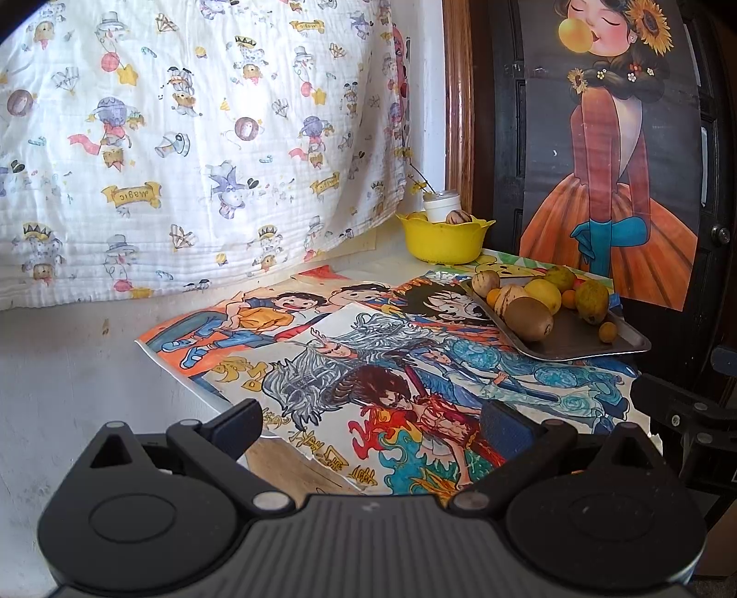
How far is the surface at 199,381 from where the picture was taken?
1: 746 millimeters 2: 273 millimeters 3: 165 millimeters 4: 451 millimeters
2
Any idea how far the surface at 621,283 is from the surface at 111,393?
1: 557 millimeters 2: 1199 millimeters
2
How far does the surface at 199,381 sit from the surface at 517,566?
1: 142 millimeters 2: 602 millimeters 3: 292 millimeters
3
